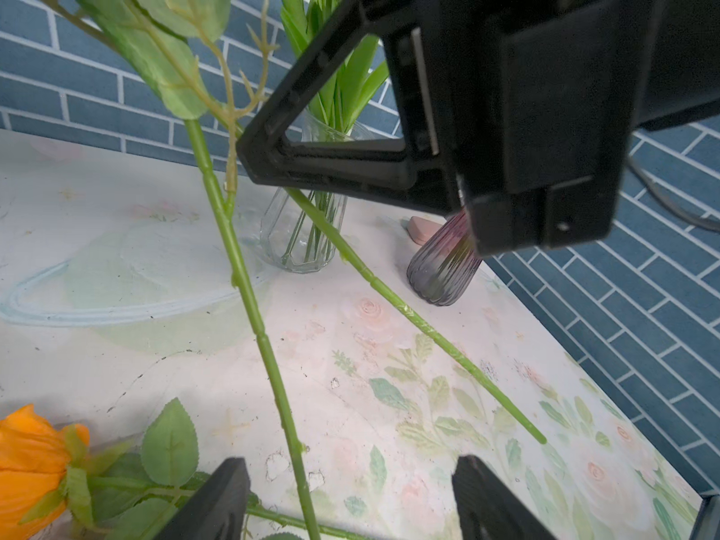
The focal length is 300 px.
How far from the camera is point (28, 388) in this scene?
0.202 m

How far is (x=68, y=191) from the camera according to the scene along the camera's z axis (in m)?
0.344

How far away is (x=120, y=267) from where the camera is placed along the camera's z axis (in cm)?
30.4

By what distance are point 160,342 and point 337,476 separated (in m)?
0.196

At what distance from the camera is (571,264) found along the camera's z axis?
25.96 inches

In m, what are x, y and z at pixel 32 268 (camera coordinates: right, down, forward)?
(-0.298, -0.002, 0.264)

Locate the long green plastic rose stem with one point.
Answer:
[246,299]

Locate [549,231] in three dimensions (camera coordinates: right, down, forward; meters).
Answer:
(0.047, -0.009, 0.077)

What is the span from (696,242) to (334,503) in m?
0.679

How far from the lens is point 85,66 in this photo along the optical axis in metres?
0.383

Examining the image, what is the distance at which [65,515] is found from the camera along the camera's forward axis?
166 mm

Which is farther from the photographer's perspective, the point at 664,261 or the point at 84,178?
the point at 664,261

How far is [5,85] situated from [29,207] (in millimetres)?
174

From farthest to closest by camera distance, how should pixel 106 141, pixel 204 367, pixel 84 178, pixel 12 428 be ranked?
pixel 106 141
pixel 84 178
pixel 204 367
pixel 12 428

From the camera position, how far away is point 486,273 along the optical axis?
2.333 feet

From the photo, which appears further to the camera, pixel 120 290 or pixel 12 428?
pixel 120 290

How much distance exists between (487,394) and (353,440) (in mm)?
228

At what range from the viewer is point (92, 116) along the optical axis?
16.30 inches
